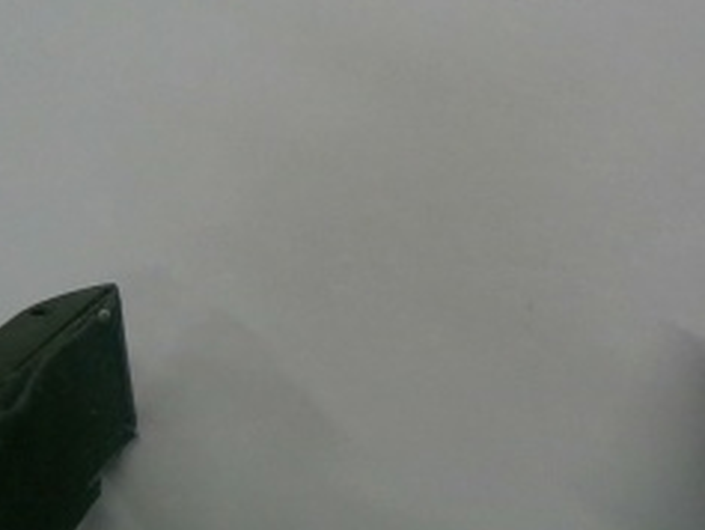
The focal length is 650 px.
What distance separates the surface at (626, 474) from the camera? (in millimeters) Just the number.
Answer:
109
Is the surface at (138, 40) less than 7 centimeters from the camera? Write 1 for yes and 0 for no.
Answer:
0
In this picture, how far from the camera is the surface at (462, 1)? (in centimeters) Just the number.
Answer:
14.8
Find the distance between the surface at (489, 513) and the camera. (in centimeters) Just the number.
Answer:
10.7
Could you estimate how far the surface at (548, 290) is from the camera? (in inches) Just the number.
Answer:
4.9
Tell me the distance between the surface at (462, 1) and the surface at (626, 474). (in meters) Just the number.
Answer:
0.107
